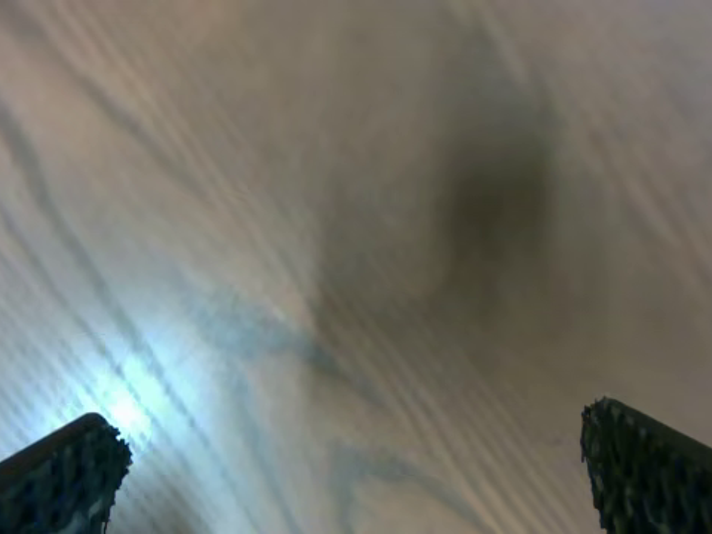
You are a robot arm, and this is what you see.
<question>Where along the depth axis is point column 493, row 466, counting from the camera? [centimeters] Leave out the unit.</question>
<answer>25.8</answer>
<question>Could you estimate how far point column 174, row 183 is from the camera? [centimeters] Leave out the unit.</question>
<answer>24.8</answer>
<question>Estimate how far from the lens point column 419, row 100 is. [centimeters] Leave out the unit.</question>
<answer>27.4</answer>
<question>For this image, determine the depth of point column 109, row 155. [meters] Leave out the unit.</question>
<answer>0.244</answer>
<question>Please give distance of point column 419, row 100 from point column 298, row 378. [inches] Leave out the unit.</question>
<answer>6.6</answer>
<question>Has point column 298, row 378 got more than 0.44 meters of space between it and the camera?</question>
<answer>no</answer>
